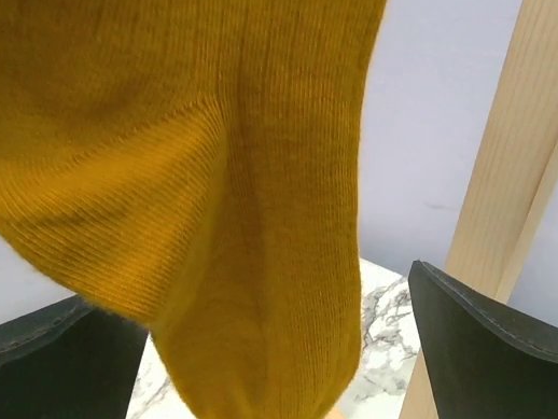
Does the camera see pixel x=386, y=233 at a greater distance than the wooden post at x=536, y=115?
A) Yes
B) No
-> A)
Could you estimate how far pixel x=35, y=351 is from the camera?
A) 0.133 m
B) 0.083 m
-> B)
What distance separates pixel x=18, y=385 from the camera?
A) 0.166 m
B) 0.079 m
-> B)
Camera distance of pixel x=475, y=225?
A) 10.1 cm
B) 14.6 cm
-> B)
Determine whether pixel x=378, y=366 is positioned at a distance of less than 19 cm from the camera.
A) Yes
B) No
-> B)
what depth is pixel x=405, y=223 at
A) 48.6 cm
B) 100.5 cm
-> A)
